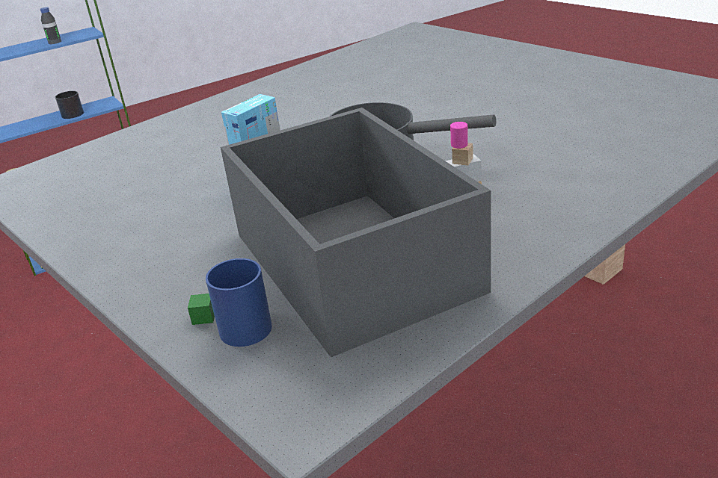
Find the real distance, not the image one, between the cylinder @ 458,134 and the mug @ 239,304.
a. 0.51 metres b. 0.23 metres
a
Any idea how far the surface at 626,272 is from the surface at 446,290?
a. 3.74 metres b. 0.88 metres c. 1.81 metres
c
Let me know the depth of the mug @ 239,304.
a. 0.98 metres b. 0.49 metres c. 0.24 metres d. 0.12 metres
a
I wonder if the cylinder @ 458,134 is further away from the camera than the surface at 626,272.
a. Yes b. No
b
